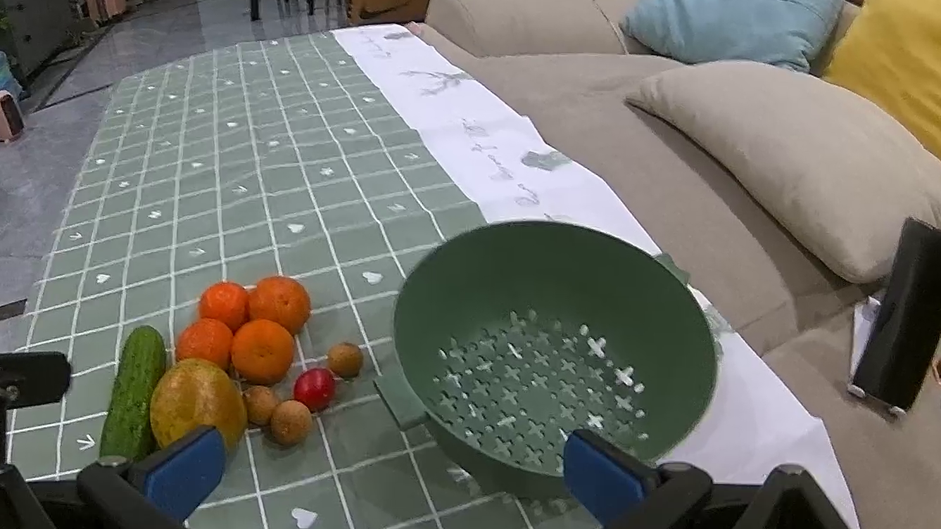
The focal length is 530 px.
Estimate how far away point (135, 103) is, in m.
0.796
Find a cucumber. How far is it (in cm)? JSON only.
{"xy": [127, 434], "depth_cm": 29.9}
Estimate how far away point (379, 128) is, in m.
0.649
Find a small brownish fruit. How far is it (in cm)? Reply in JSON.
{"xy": [291, 421], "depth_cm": 32.2}
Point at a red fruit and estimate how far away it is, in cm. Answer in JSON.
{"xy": [315, 386], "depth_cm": 34.2}
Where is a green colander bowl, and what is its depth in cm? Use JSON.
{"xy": [530, 332], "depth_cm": 39.3}
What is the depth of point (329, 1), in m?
2.983
